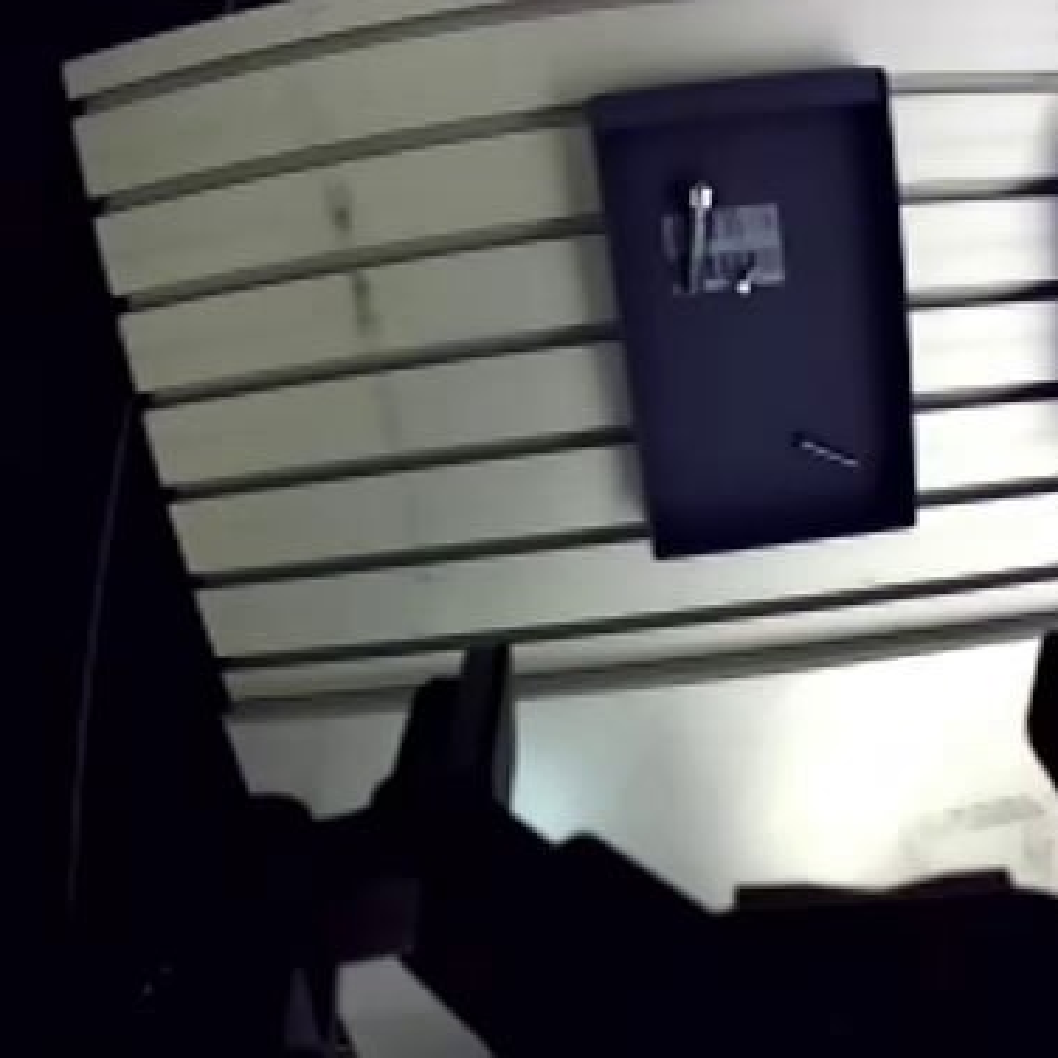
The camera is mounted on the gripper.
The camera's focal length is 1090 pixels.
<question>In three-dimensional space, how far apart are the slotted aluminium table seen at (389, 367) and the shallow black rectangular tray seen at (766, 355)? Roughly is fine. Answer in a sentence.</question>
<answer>The segment joining the slotted aluminium table and the shallow black rectangular tray has a length of 7 inches.</answer>
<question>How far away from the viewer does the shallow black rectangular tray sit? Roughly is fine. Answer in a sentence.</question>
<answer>Looking through the camera, the shallow black rectangular tray is about 19 inches away.</answer>
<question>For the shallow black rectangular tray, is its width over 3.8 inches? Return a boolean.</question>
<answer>true</answer>
